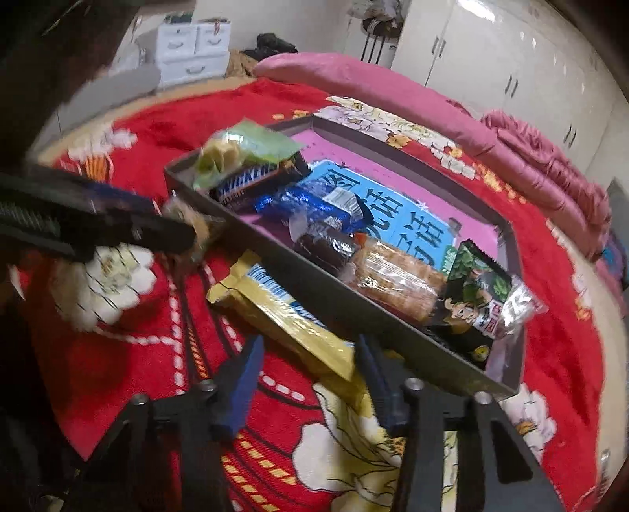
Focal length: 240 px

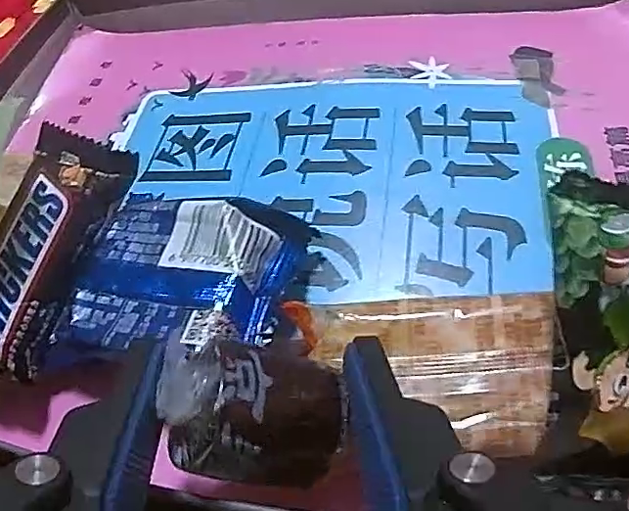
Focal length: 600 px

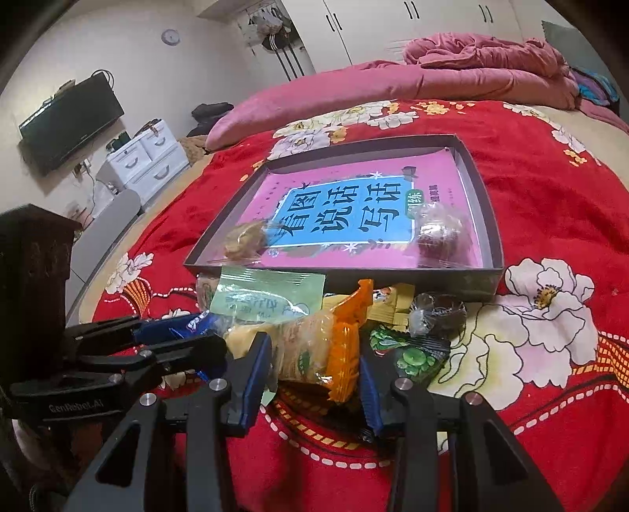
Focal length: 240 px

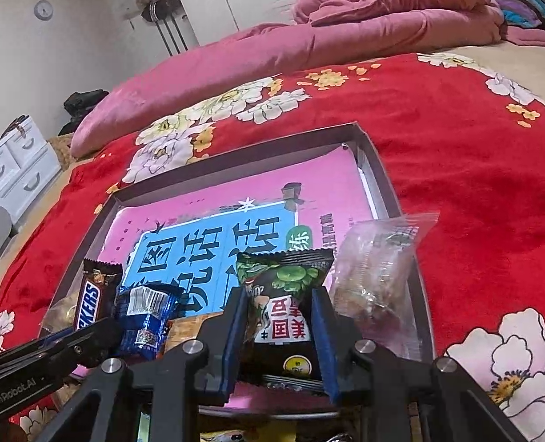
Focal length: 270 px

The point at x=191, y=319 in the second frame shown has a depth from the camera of 15 centimeters.
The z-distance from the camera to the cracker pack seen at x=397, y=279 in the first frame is 13 centimeters.
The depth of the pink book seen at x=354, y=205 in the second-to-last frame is 25 centimeters.
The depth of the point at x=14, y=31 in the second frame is 32 centimeters.
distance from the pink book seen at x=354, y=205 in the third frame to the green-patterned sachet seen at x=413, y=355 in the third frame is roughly 18 centimeters
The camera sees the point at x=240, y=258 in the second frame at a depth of 15 centimeters.
